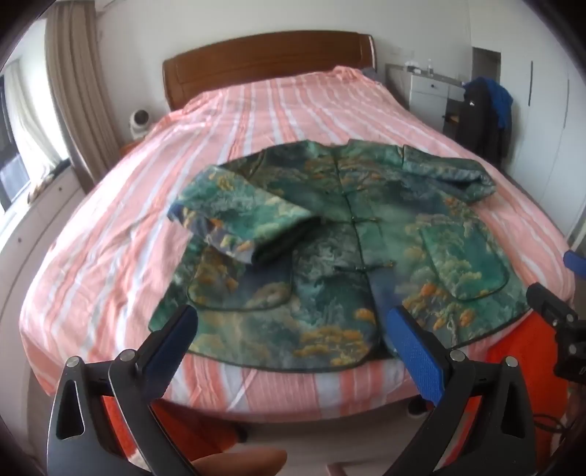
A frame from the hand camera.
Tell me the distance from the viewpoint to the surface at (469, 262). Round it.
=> 0.27 metres
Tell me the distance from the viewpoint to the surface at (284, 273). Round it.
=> 0.30 metres
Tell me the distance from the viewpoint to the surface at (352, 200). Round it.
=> 0.42 metres
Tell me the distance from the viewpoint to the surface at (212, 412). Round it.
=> 0.23 metres
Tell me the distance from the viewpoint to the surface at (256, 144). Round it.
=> 0.72 metres
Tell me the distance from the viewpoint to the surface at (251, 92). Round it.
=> 1.34 metres
